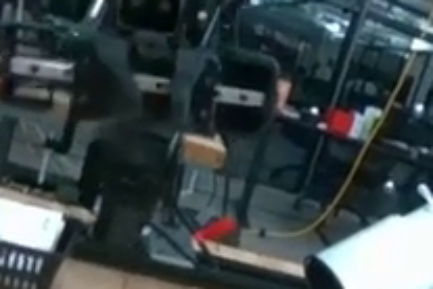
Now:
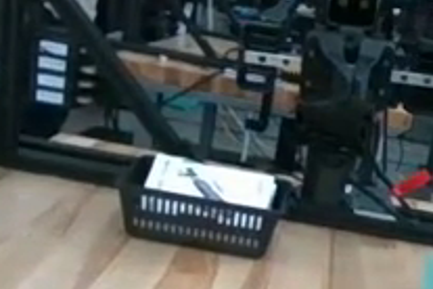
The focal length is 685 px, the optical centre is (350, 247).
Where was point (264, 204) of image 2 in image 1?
[47, 243]
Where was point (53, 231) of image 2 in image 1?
out of view
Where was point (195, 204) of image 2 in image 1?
out of view
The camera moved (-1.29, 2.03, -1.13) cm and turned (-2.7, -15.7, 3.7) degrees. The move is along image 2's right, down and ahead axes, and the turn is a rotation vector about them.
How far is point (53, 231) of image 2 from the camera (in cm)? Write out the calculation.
Same point in image 1: out of view, so can't triangulate
Depth ≈ 59.7 cm
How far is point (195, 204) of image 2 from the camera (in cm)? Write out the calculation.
Same point in image 1: out of view, so can't triangulate
Depth ≈ 61.0 cm
